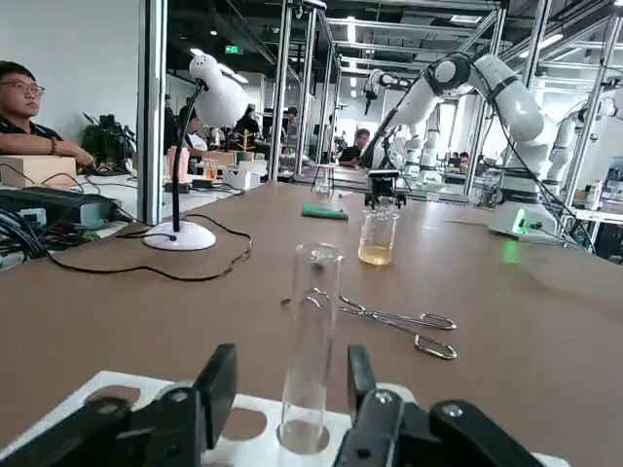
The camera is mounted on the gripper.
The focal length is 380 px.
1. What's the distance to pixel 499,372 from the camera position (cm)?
40.8 cm
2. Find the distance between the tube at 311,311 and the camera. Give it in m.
0.131 m
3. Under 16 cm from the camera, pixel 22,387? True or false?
False
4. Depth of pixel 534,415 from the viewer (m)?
0.342 m
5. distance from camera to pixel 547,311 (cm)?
60.0 cm
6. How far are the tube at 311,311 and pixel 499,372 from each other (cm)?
36.5 cm
